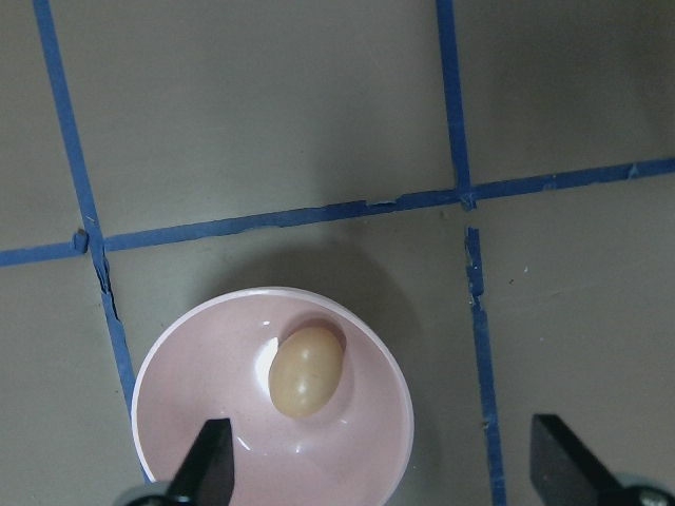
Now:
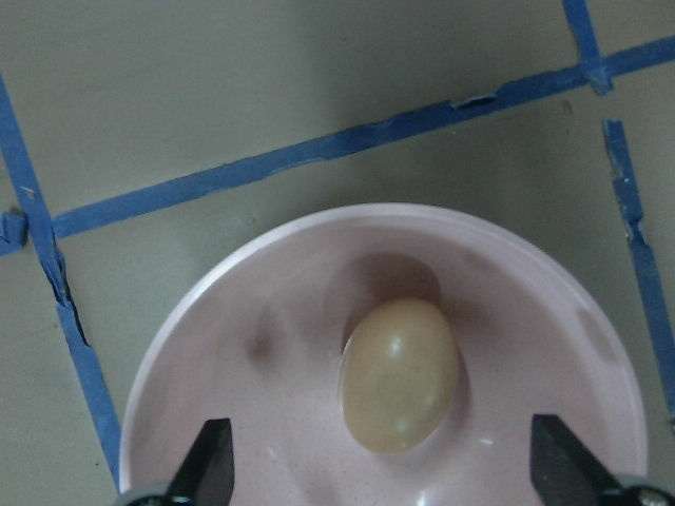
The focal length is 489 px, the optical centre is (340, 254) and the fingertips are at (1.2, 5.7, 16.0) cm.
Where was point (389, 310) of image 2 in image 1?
[307, 334]
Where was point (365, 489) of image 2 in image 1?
[278, 432]
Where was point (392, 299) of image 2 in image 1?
[311, 327]
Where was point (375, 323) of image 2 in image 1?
[297, 340]
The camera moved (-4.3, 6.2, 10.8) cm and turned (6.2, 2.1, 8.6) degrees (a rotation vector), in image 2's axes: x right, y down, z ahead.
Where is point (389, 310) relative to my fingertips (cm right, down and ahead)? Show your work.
Match in image 1: (307, 334)
Lens distortion: small
Corrected for the turn = (307, 334) rotated by (-6.2, -2.1, -8.6) degrees = (305, 395)
Disparity in y = 395 - 310 = 85 px
Pixels from centre = 395 - 254 = 141 px
Depth = (focal length * move down - pixels from centre * move ahead) / disparity = (489 * 6.2 - 141 * 10.8) / 85 = (3031.8 - 1522.8) / 85 = 1509 / 85 = 17.8 cm
Right of the camera = (x - centre x) * depth / focal length = (389 - 340) * 17.8 / 489 = 1.8 cm
Down from the camera = (y - centre y) * depth / focal length = (310 - 254) * 17.8 / 489 = 2.0 cm
From the fingertips = (right, down, depth) - fingertips = (1.8, 2.0, 17.8) - (1.2, 5.7, 16.0) = (0.6, -3.7, 1.8) cm
Between the fingers? no
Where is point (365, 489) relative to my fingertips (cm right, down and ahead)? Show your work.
Match in image 1: (278, 432)
Lens distortion: small
Corrected for the turn = (278, 432) rotated by (-6.2, -2.1, -8.6) degrees = (289, 505)
Disparity in x = 289 - 365 = -76 px
Pixels from centre = 289 - 340 = -51 px
Depth = (focal length * move right - pixels from centre * move ahead) / disparity = (489 * (-4.3) - (-51) * 10.8) / (-76) = (-2102.7 - (-550.8)) / (-76) = -1551.9 / (-76) = 20.4 cm
Right of the camera = (x - centre x) * depth / focal length = (365 - 340) * 20.4 / 489 = 1.0 cm
Down from the camera = (y - centre y) * depth / focal length = (489 - 254) * 20.4 / 489 = 9.8 cm
From the fingertips = (right, down, depth) - fingertips = (1.0, 9.8, 20.4) - (1.2, 5.7, 16.0) = (-0.2, 4.1, 4.4) cm
Between the fingers? no
